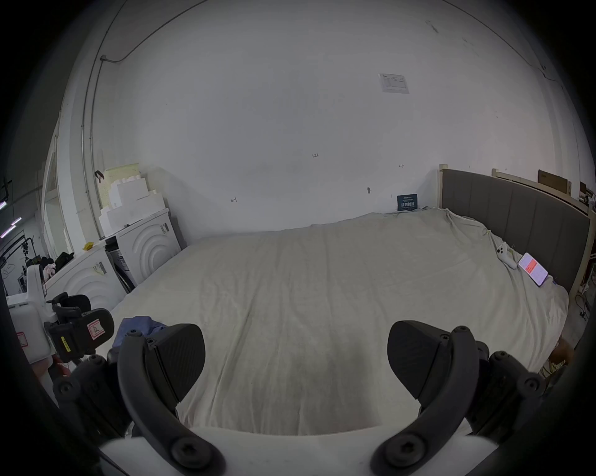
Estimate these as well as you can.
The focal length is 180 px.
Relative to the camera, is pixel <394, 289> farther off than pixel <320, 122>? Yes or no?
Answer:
No
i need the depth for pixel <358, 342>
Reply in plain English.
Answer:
Its depth is about 360 mm.
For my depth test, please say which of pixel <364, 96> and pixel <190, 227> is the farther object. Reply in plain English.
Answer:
I'd go with pixel <190, 227>.
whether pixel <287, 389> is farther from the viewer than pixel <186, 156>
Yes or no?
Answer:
No
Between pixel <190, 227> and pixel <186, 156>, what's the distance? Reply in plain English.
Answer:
611 mm or so.
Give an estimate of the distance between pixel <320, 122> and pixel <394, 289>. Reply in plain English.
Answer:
I'd say 1075 mm.
